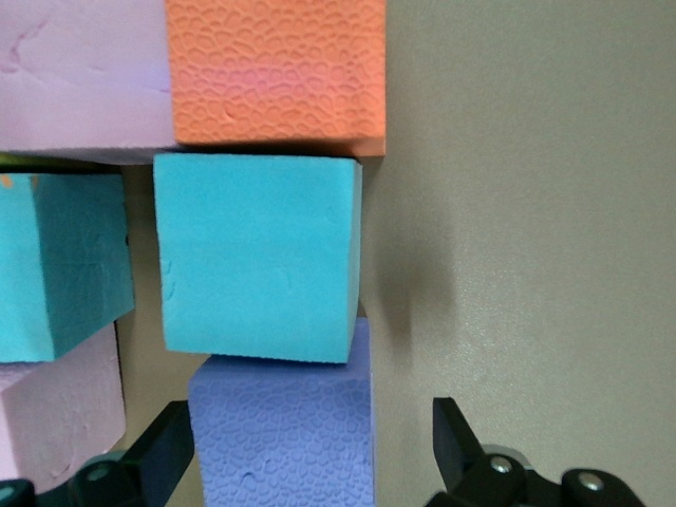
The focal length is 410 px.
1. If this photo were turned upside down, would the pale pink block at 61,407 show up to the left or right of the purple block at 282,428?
Right
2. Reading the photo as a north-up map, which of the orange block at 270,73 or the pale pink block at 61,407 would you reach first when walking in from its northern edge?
The orange block
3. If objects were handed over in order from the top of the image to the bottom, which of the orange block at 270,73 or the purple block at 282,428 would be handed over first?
The orange block
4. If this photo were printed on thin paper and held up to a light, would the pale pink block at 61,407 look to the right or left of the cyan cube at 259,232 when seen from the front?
Left
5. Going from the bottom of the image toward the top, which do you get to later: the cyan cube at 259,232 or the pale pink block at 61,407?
The cyan cube
